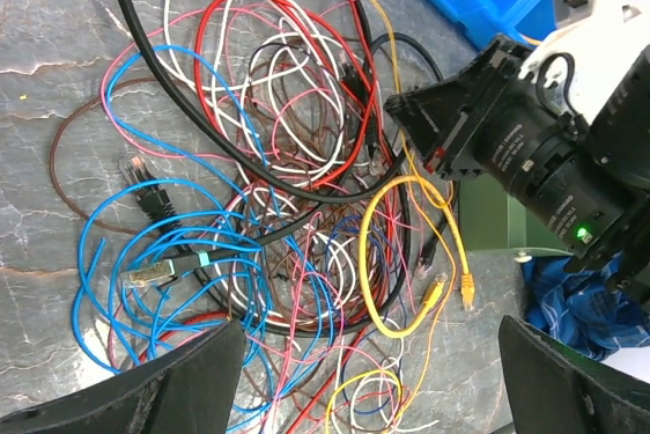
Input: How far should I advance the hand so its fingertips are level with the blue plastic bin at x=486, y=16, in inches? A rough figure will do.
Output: 17 inches
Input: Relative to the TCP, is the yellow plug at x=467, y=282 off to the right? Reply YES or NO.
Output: YES
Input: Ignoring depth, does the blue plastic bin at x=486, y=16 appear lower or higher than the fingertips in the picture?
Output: higher
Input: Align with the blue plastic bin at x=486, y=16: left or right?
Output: right
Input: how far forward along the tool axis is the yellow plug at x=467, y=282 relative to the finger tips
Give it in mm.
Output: 225 millimetres
